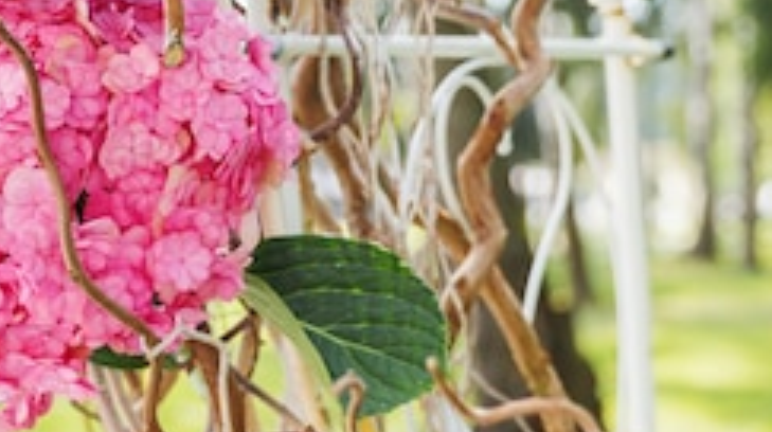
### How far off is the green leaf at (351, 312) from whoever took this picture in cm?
Somewhere near 105.2 centimeters.

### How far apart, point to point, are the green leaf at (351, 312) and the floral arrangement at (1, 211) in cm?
Approximately 15.4 centimeters.

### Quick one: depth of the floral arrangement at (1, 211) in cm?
98.8 centimeters from the camera.

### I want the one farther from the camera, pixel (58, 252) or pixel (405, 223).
Pixel (405, 223) is farther.

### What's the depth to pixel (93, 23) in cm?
It's 102.5 centimeters away.

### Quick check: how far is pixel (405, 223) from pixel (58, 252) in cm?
~23.2 centimeters

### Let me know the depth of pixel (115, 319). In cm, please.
Estimated at 100.6 centimeters.

